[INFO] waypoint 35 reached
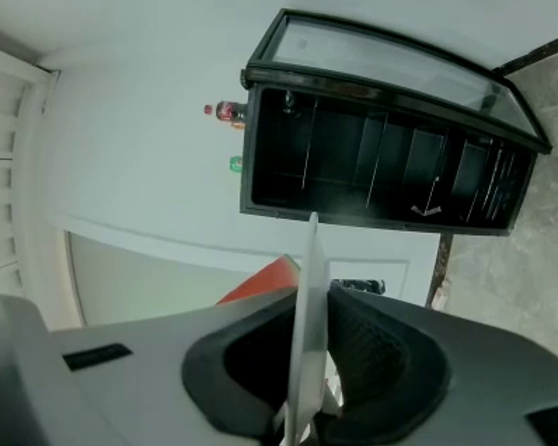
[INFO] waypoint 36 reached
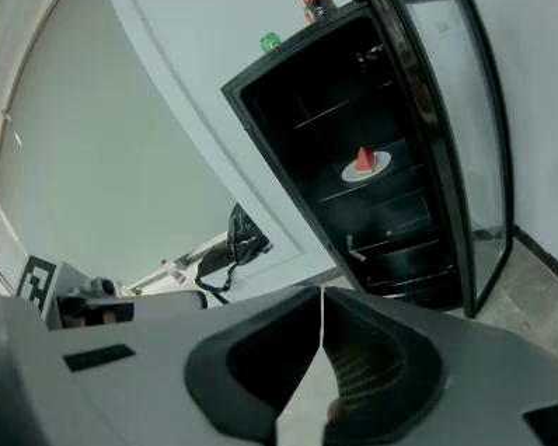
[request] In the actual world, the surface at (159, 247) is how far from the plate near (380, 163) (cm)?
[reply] 148.1 cm
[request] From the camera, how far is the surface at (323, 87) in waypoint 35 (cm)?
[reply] 41.7 cm
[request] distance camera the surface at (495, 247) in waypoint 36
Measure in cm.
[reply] 59.8 cm
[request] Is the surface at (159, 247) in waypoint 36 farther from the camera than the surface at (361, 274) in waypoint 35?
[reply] yep
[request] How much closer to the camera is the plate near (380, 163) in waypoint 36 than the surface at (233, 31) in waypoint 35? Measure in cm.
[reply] 12.4 cm
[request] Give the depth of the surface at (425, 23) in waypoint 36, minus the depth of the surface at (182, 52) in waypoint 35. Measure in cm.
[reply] -50.6 cm
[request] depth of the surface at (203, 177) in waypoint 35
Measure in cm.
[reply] 93.5 cm
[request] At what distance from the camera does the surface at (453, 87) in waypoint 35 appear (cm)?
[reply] 48.0 cm
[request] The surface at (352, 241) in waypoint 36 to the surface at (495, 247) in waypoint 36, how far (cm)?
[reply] 62.6 cm
